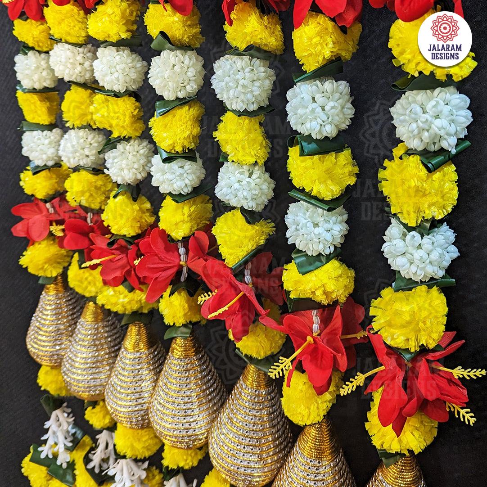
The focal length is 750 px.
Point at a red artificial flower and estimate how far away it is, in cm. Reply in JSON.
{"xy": [231, 300], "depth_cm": 58.7}
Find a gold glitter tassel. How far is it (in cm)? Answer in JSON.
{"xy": [186, 396], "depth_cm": 66.2}
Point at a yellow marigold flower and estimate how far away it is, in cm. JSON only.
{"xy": [415, 56], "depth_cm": 48.4}
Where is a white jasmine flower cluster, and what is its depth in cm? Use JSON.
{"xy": [431, 118], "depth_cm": 48.3}
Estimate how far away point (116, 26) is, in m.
0.609
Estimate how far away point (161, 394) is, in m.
0.669
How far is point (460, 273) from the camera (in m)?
0.585
